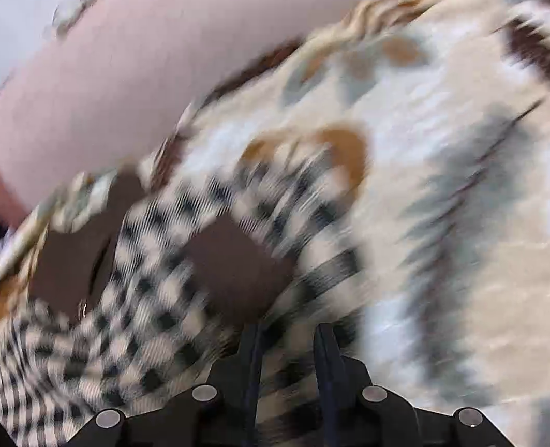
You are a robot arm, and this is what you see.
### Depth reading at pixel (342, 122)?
8.4 inches

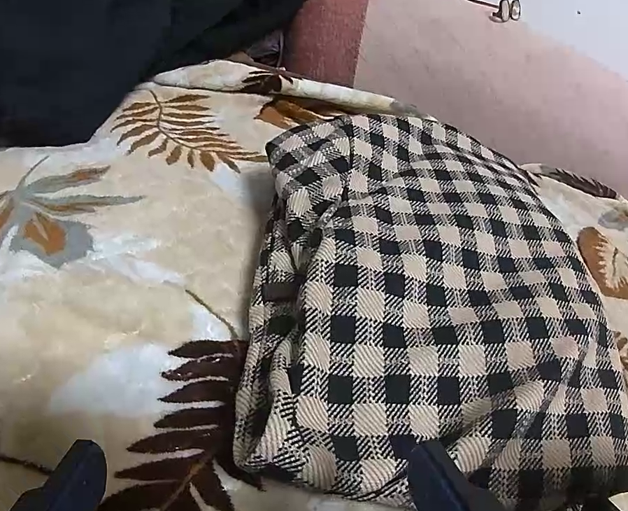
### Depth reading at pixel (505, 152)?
21.7 inches

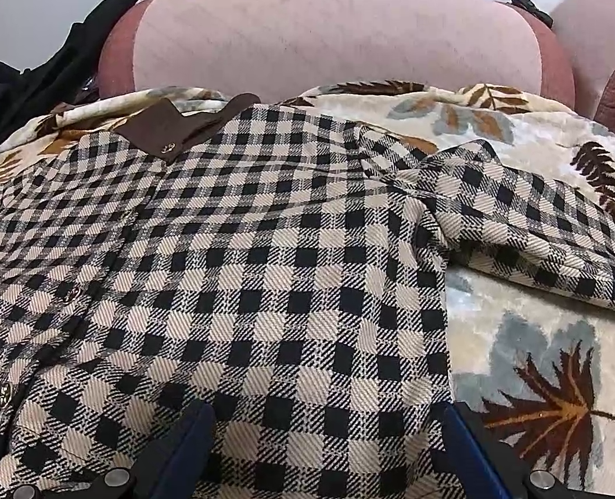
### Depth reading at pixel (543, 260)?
6.7 inches

